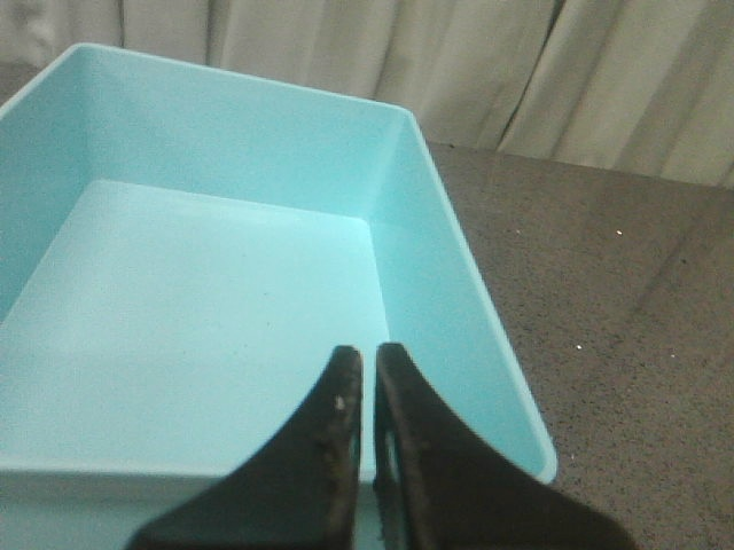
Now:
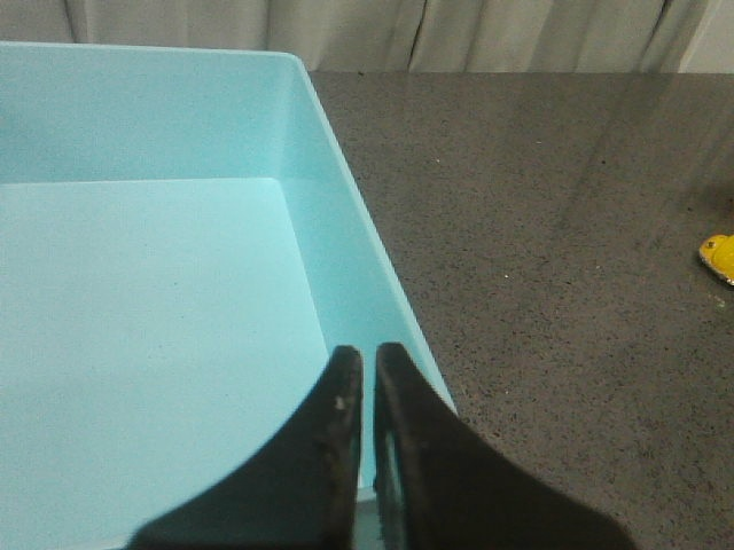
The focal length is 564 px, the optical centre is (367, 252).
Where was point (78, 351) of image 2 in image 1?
[173, 334]
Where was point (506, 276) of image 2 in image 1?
[578, 347]
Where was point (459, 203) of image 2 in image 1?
[536, 273]
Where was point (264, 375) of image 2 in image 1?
hidden
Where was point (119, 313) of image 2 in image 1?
[213, 309]
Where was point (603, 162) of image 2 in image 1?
[684, 261]
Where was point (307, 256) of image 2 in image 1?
[390, 289]
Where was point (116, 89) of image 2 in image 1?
[246, 118]
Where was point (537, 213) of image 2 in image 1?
[613, 296]
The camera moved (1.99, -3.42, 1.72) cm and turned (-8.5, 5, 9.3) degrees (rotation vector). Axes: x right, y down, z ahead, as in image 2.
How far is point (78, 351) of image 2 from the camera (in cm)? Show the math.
In image 1: (173, 334)
Lens distortion: small
Corrected for the turn = (173, 334) rotated by (8.5, -5, -9.3) degrees = (129, 286)
Parallax in y = 286 - 351 = -65 px
Pixels from centre = 286 - 252 = 34 px
Depth = (focal length * move down - pixels from centre * move ahead) / parallax = (564 * (-3.42) - 34 * 1.72) / (-65) = (-1928.88 - 58.48) / (-65) = -1987.36 / (-65) = 30.6 cm
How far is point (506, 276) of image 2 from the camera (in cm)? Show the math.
In image 1: (578, 347)
Lens distortion: small
Corrected for the turn = (578, 347) rotated by (8.5, -5, -9.3) degrees = (527, 231)
Parallax in y = 231 - 276 = -45 px
Pixels from centre = 231 - 252 = -21 px
Depth = (focal length * move down - pixels from centre * move ahead) / parallax = (564 * (-3.42) - (-21) * 1.72) / (-45) = (-1928.88 - (-36.12)) / (-45) = -1892.76 / (-45) = 42.1 cm
